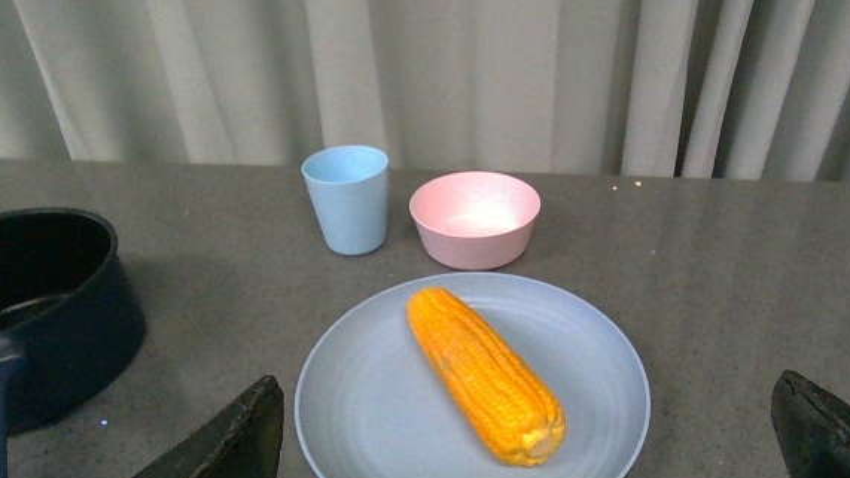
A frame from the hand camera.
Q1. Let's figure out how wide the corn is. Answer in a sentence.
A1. The width across the corn works out to 47 millimeters.

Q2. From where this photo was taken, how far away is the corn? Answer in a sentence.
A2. Along the camera's viewing axis, the corn is 359 millimeters out.

